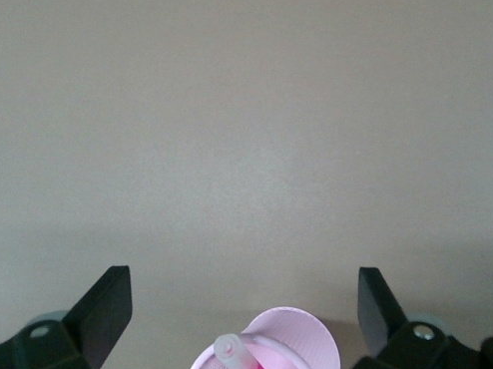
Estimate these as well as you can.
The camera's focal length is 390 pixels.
In this image, the pink marker @ (232, 352) sits on the gripper's left.
In image space, the end effector points at the pink marker @ (232, 352) after moving down.
In the pointing direction, the distance still to close between the jaws and the pink marker @ (232, 352) is 0.040 m.
